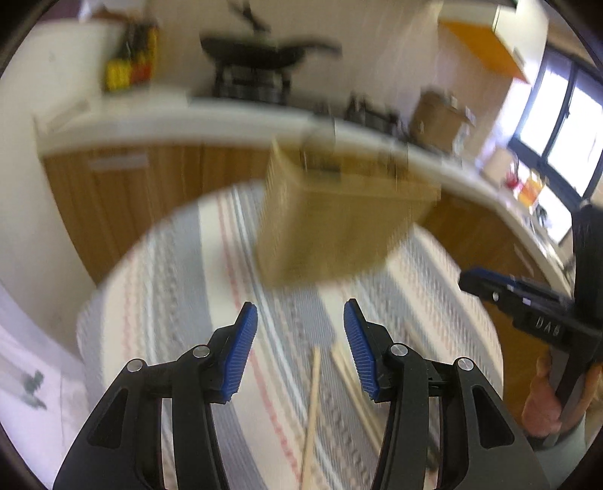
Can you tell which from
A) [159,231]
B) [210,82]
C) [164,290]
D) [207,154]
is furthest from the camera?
[210,82]

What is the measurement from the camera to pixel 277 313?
9.29 inches

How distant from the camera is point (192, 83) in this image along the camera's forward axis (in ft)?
1.760

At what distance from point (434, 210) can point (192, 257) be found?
0.716 m

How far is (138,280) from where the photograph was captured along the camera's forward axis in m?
0.208

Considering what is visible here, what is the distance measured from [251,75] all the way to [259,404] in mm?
689

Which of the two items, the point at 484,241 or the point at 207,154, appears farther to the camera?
the point at 484,241

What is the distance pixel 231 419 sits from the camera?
0.494ft

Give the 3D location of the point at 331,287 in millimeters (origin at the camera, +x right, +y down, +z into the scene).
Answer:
(36, 45, 277)

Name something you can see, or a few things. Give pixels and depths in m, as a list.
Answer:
- tan utensil basket (339, 222): 0.204 m
- black wok (263, 52): 0.387 m
- striped cloth (181, 301): 0.211 m

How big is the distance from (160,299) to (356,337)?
205 mm

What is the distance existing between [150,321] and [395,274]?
321mm

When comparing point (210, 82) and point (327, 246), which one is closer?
point (327, 246)

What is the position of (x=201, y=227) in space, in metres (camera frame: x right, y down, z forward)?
(-0.132, -0.029, 0.285)

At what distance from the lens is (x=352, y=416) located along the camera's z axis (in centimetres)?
17.5

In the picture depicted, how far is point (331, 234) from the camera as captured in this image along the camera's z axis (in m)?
0.214

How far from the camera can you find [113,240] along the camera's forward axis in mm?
443

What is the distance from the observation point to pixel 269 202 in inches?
8.33
